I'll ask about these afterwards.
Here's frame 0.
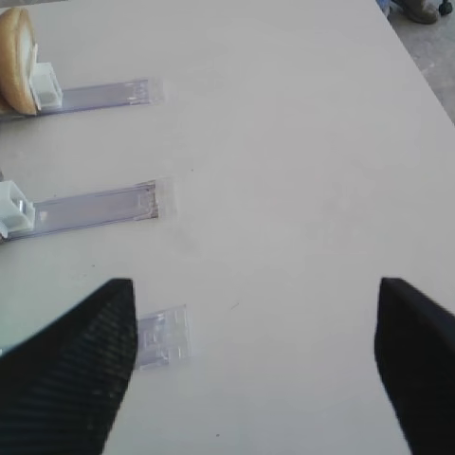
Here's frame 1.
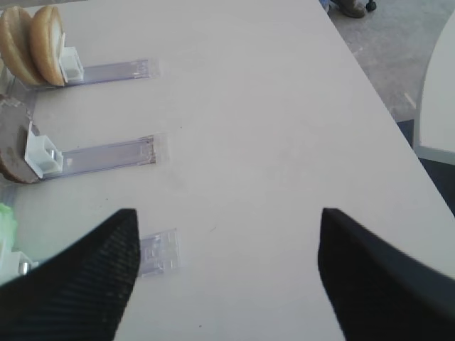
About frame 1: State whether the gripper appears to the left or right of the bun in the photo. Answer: right
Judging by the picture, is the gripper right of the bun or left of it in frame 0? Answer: right
